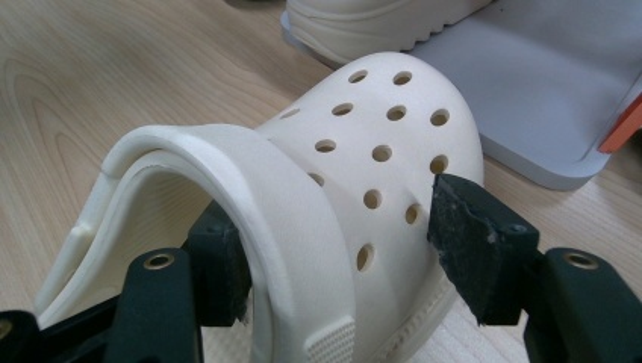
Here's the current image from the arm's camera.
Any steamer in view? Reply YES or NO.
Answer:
NO
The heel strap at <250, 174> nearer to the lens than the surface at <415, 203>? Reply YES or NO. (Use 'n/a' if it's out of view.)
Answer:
YES
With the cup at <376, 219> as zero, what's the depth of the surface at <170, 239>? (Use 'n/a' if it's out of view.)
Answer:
n/a
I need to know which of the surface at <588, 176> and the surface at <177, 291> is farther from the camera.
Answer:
the surface at <588, 176>
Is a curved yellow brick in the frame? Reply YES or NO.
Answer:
NO
